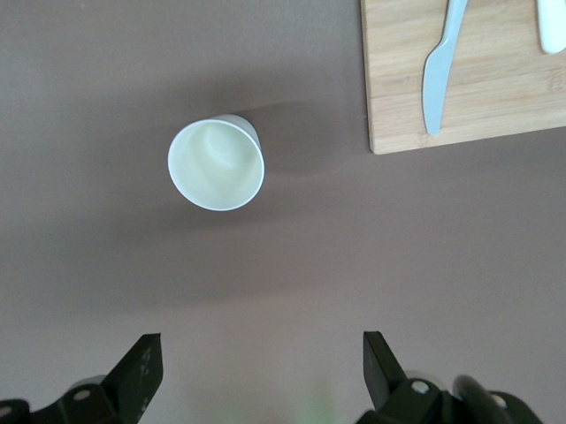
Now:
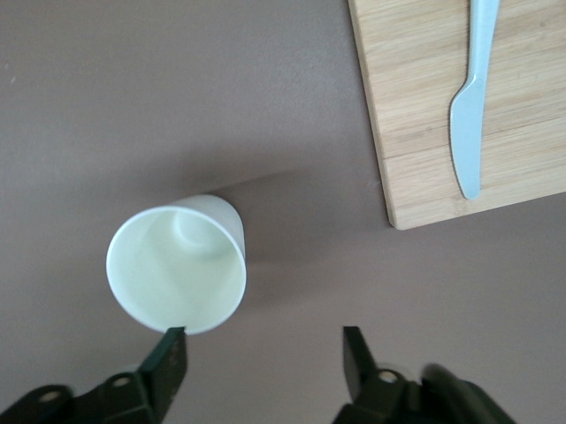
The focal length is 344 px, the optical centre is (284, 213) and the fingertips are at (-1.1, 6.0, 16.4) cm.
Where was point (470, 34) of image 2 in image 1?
[449, 2]
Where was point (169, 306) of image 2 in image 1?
[204, 193]
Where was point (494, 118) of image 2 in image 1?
[458, 73]
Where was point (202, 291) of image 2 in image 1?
[227, 185]
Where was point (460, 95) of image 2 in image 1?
[434, 52]
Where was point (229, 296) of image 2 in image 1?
[248, 189]
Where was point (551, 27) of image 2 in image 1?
[512, 3]
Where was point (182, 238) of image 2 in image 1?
[212, 149]
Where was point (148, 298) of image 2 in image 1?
[190, 185]
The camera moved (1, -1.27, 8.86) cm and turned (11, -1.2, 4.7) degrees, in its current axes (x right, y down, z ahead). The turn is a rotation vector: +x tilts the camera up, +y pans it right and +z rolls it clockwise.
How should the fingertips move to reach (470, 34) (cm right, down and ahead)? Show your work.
In image 1: (449, 2)
Lens distortion: small
With the camera's turn undone = (449, 2) rotated by (-11, 1.2, -4.7) degrees = (428, 71)
Shift in x = 428 − 470 = -42 px
Pixels from centre = 428 − 284 = 144 px
Depth = (focal length × move right − pixels from centre × move ahead) ÷ shift = (344 × 1 − 144 × 8.86) ÷ (-42) = (344 − 1275.84) ÷ (-42) = -931.84 ÷ (-42) = 22.2 cm
Right of the camera ≈ 12.1 cm
Down from the camera ≈ -11.7 cm
Offset = (right, down, depth) − fingertips = (12.1, -11.7, 22.2) − (-1.1, 6.0, 16.4) = (13.2, -17.7, 5.8) cm
Between the fingers? no
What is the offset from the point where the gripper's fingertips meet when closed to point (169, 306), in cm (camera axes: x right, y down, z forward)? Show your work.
In image 1: (204, 193)
Lens distortion: small
With the camera's turn undone = (204, 193) rotated by (-11, 1.2, -4.7) degrees = (212, 266)
Shift in x = 212 − 169 = 43 px
Pixels from centre = 212 − 284 = -72 px
Depth = (focal length × move right − pixels from centre × move ahead) ÷ shift = (344 × 1 − (-72) × 8.86) ÷ 43 = (344 − (-637.92)) ÷ 43 = 981.92 ÷ 43 = 22.8 cm
Right of the camera ≈ -7.7 cm
Down from the camera ≈ 6.3 cm
Offset = (right, down, depth) − fingertips = (-7.7, 6.3, 22.8) − (-1.1, 6.0, 16.4) = (-6.6, 0.3, 6.4) cm
Between the fingers? no
